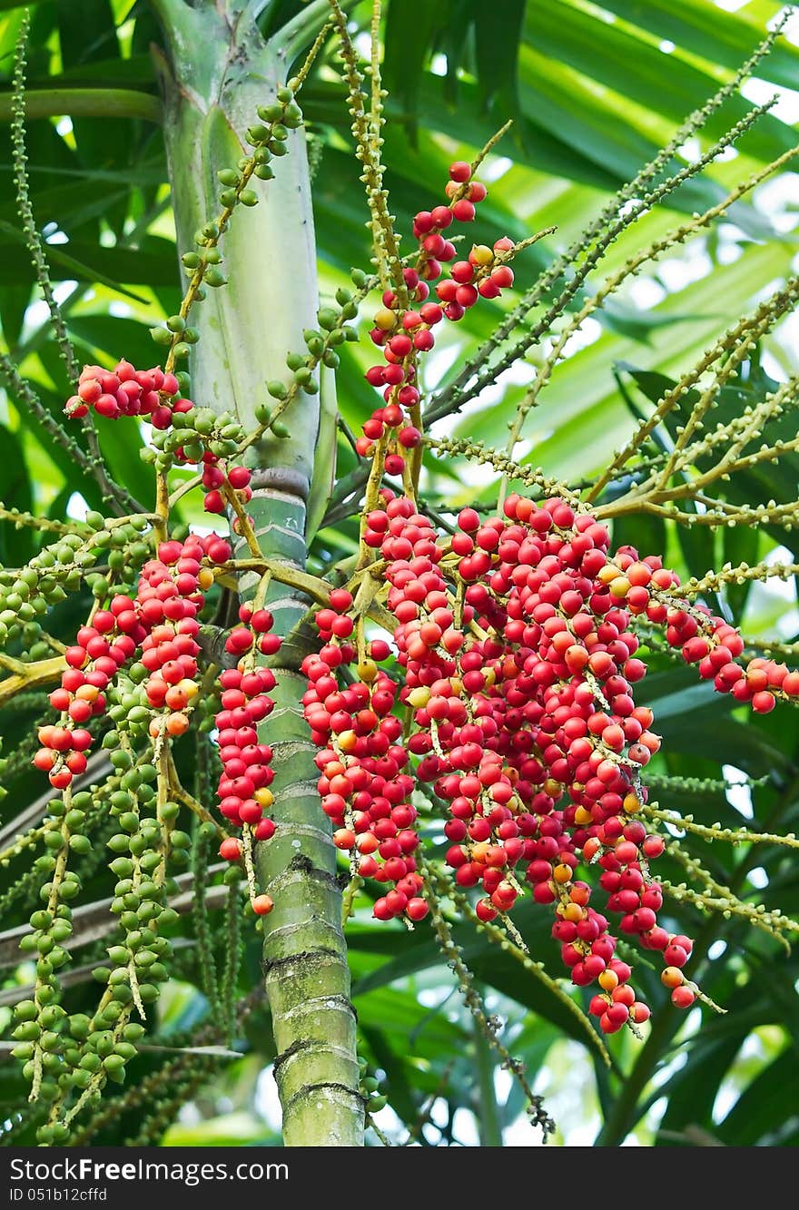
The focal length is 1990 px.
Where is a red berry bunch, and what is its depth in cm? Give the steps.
Pixel: (517, 722)
Endpoints: (387, 489), (624, 1021)
Size in pixels = √((624 − 387)² + (1021 − 489)²) = 582 px
Actual size ≈ 42.0 cm
Distance from the camera = focal length × actual size / size in pixels = 1990 × 42.0 / 582 = 143.6 cm
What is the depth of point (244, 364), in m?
1.70
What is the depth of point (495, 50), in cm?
212.8
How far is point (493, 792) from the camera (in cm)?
139.5
